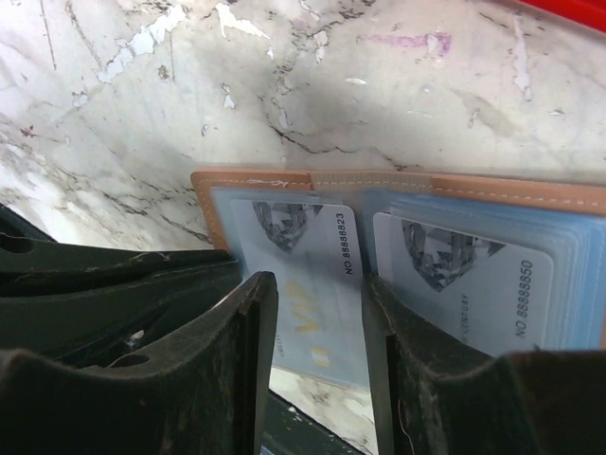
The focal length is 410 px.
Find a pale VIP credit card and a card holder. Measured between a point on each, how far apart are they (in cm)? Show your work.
Pale VIP credit card: pixel (471, 280), depth ≈ 12.4 cm
Card holder: pixel (602, 231), depth ≈ 10.3 cm
Offset across the image ≈ 3.0 cm
Depth offset = 12.4 - 10.3 = 2.1 cm
Distance = √(offset across the image² + depth offset²) = √(3.0² + 2.1²) = 3.7 cm
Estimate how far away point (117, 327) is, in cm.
12.7
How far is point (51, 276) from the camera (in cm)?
11.9
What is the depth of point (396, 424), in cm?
7.1
